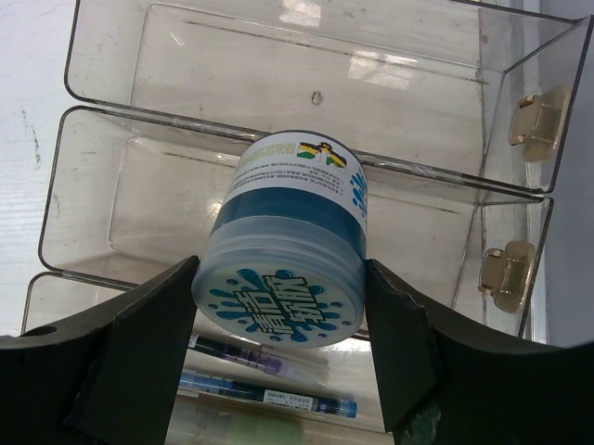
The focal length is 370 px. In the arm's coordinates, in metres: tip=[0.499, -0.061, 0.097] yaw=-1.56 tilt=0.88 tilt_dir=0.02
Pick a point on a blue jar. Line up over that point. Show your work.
Blue jar: pixel (292, 233)
Spot straight below the gripper: (281, 268)
Gap right in the image ≈ 0.004 m
Gap up in the image ≈ 0.015 m
Image right, in the arm's axes = (cos(yaw), sin(yaw)) = (cos(-1.56), sin(-1.56)) = (0.011, -1.000)
Image up, in the arm's axes = (-sin(yaw), cos(yaw)) = (1.000, 0.011)
Move = gap right × image right + gap up × image up = 0.004 × (0.011, -1.000) + 0.015 × (1.000, 0.011) = (0.015, -0.004) m
Goal = tip + move = (0.499, -0.061) + (0.015, -0.004) = (0.514, -0.065) m
Length of the move = √(0.015² + (-0.004)²) = 0.016 m
Already lined up (within 0.02 m)? 0.016 < 0.02, so yes
